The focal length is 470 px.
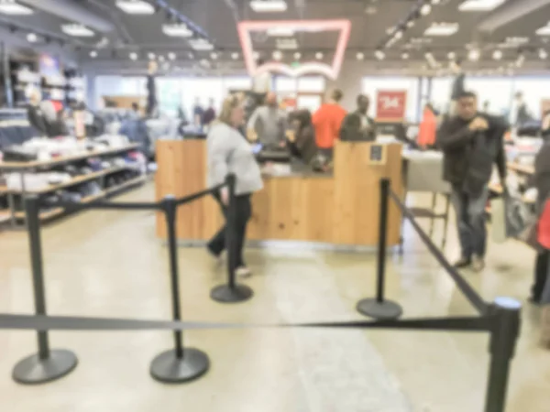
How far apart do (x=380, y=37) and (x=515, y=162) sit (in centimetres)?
1135

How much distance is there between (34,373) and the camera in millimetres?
2594

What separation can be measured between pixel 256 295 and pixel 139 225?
8.88ft

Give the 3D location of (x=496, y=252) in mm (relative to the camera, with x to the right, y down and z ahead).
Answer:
(2344, 490, 4969)

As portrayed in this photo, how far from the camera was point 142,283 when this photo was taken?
3.98 metres

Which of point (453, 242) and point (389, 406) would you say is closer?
point (389, 406)

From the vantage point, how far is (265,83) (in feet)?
22.5

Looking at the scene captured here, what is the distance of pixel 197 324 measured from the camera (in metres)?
1.48

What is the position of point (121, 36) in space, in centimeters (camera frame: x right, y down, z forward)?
(-537, -595, 1642)

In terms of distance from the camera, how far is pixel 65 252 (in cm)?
483

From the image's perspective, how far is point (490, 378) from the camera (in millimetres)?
1333

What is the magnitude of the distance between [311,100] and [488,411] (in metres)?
16.3

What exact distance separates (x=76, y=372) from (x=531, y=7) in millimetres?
12268

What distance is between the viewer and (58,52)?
659 inches

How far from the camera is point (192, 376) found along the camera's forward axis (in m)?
2.59

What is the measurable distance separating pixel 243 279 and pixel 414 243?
7.23 feet

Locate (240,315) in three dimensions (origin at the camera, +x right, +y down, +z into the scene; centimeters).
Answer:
(-25, 79, 338)

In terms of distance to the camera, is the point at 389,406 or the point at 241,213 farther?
the point at 241,213

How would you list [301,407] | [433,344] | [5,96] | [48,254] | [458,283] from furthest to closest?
[5,96]
[48,254]
[433,344]
[301,407]
[458,283]

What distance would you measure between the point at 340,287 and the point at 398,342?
0.99 m

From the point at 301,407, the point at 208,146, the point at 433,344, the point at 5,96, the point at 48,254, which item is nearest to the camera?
the point at 301,407

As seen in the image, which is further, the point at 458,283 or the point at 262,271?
the point at 262,271

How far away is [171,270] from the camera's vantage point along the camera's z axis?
2.72 metres
